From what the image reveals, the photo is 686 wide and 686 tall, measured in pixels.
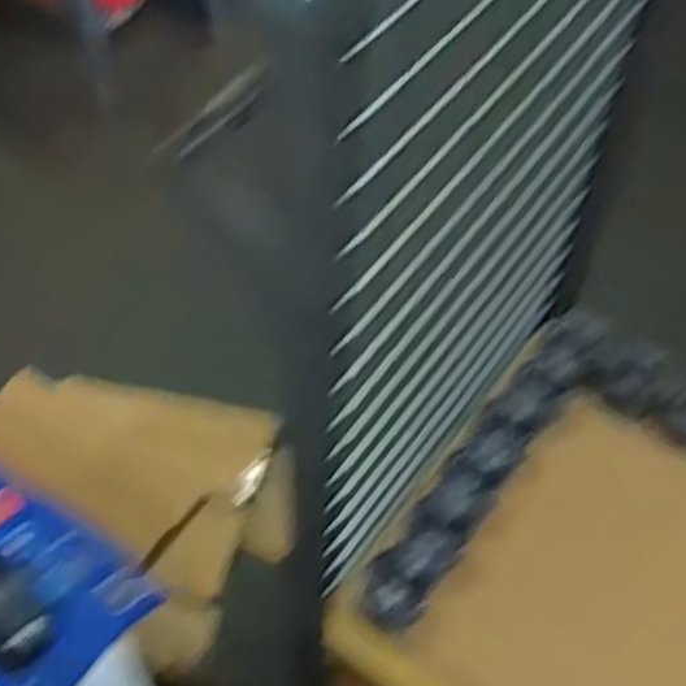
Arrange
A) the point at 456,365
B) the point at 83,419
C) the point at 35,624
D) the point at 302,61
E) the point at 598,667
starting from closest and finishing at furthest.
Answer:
the point at 35,624 < the point at 598,667 < the point at 456,365 < the point at 83,419 < the point at 302,61

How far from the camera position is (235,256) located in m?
2.07

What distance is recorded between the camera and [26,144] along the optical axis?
216.8 cm

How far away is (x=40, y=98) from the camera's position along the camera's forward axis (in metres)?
2.20

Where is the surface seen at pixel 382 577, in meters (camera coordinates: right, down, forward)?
(0.051, 0.303, 1.204)

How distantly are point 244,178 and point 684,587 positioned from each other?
4.123ft

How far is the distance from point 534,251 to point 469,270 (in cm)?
12.9

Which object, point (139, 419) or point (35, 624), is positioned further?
point (139, 419)

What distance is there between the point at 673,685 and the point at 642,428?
392 millimetres

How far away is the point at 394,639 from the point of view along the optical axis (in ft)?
4.12

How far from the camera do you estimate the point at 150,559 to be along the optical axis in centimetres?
162.1

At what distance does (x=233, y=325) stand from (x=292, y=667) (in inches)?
33.79

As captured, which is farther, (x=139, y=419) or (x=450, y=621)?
(x=139, y=419)

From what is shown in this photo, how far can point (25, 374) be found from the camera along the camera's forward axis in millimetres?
1752

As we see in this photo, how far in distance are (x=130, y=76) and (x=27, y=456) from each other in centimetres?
96.2

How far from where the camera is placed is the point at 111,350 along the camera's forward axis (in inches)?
81.32

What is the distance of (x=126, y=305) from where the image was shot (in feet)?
6.78

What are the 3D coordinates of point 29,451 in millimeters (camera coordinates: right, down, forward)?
(-591, 204, 1713)

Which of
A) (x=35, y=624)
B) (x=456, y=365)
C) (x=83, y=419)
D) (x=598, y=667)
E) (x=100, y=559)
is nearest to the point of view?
(x=35, y=624)

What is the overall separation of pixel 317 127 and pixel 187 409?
684 millimetres

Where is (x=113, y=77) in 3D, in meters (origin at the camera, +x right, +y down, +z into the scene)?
(-0.538, -0.620, 2.193)

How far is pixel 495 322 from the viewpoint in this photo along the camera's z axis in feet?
5.06

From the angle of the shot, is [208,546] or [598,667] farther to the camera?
[208,546]
